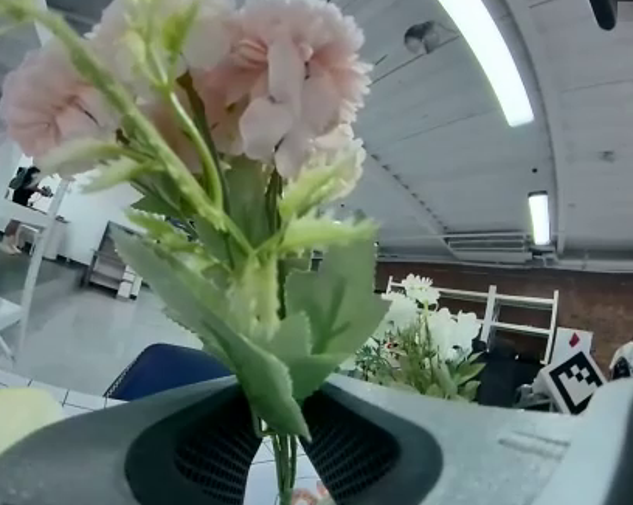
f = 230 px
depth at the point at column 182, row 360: 0.50 m
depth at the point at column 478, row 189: 2.68 m
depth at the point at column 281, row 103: 0.08 m
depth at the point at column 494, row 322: 3.41 m
